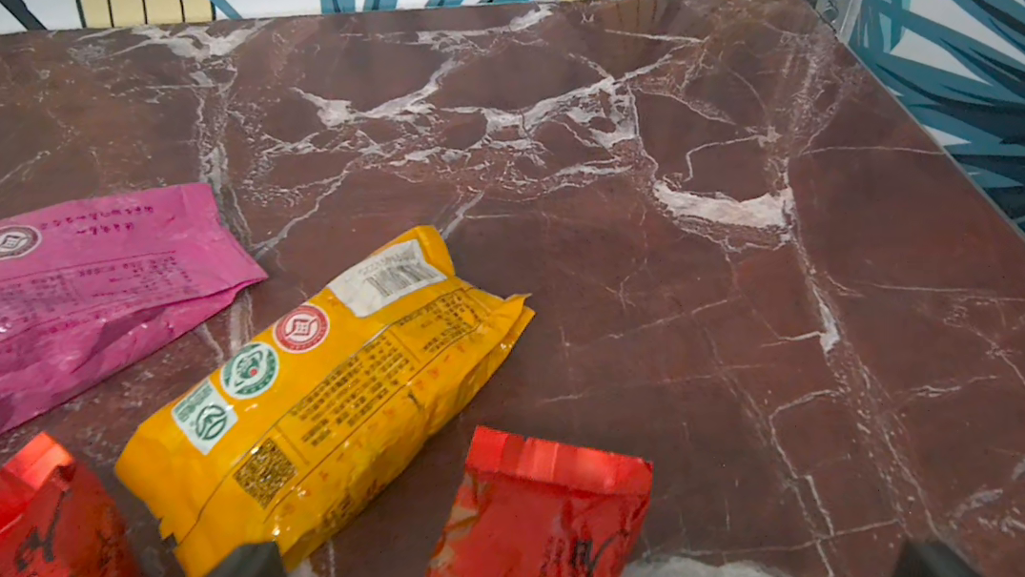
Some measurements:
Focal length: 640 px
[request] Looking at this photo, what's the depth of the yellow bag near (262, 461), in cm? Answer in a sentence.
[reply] The distance between the lens and the yellow bag near (262, 461) is 17.1 cm.
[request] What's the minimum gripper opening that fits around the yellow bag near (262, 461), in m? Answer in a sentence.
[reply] Edge to edge, the yellow bag near (262, 461) spans 0.054 m.
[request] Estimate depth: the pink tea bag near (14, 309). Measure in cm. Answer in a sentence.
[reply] The z-distance from the camera to the pink tea bag near (14, 309) is 19.8 cm.
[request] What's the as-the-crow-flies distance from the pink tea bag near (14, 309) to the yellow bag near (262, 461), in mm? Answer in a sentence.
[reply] The distance from the pink tea bag near (14, 309) to the yellow bag near (262, 461) is 99 mm.
